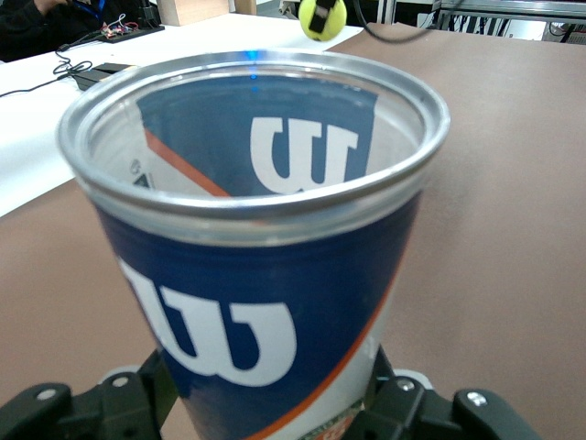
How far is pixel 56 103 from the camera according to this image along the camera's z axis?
2.183 ft

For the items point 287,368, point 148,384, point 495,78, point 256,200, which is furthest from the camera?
point 495,78

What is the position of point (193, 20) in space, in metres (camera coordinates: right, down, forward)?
(-0.345, -0.686, 1.188)

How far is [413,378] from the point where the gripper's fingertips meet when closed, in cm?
6.6

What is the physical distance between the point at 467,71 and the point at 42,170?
79.9 cm

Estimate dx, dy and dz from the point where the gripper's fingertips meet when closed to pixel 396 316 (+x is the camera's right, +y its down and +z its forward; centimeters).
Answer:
(9.2, 1.3, 12.3)

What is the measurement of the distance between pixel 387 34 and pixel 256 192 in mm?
1049

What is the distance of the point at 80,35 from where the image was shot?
1.049m

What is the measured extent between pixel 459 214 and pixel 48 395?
1.249 feet

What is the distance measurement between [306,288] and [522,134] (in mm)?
573

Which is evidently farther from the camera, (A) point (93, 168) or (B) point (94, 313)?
(B) point (94, 313)

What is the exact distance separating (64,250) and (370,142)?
35.0 cm

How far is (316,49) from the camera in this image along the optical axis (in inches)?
35.39

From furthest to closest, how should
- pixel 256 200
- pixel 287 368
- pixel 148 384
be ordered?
pixel 148 384 > pixel 287 368 > pixel 256 200

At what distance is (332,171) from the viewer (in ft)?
0.451

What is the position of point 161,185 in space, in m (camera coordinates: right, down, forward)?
(-0.047, -0.013, 0.123)

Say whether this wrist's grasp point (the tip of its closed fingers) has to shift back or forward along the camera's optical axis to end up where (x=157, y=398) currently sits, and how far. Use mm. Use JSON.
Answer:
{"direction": "back", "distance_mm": 43}

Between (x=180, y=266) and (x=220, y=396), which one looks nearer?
(x=180, y=266)

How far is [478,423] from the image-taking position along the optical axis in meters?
0.093

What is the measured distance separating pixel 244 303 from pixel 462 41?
42.78 inches

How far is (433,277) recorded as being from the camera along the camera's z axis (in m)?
0.317

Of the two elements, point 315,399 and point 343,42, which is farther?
point 343,42

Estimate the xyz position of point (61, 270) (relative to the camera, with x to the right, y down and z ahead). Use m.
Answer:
(-0.221, 0.044, 0.332)

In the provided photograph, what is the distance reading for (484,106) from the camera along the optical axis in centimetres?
60.1

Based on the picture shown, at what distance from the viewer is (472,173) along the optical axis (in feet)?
1.461

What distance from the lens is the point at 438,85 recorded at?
68.5cm

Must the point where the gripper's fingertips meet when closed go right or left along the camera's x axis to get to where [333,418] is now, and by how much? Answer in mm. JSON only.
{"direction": "right", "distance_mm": 22}
